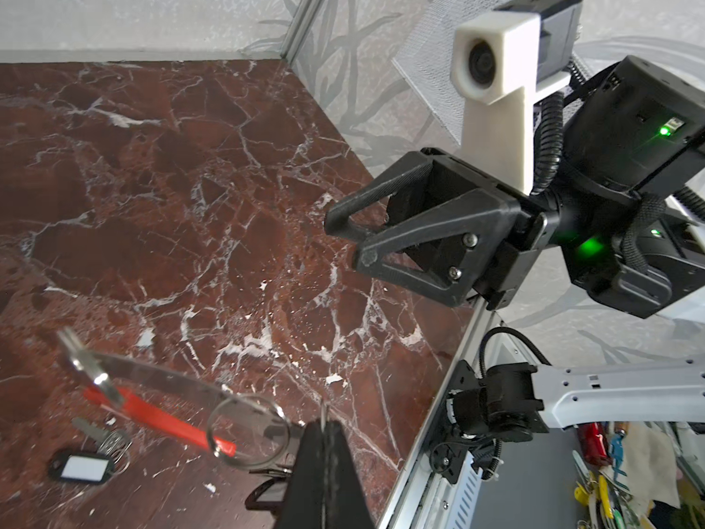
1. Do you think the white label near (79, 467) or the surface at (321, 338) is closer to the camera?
white label near (79, 467)
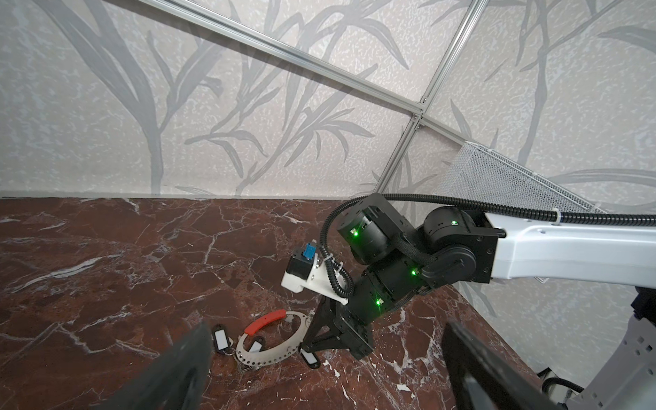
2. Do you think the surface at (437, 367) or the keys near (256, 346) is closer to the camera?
keys near (256, 346)
